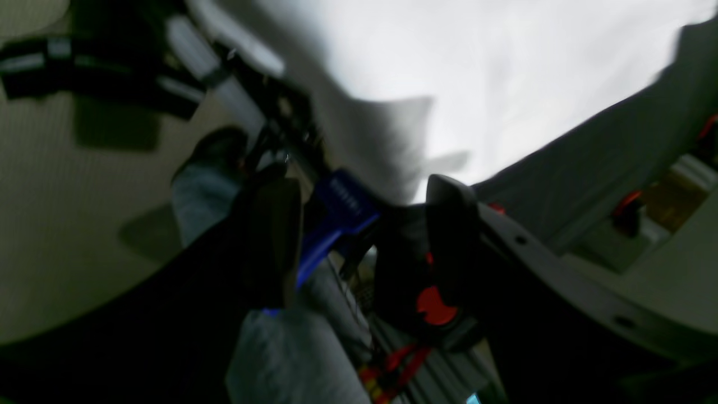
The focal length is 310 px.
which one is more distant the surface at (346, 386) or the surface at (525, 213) the surface at (346, 386)
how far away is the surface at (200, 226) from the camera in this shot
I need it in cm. 67.0 cm
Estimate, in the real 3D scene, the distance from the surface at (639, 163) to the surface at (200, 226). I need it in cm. 76.7 cm
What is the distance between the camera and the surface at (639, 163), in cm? 38.9 cm
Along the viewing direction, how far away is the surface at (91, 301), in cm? 100.4 cm
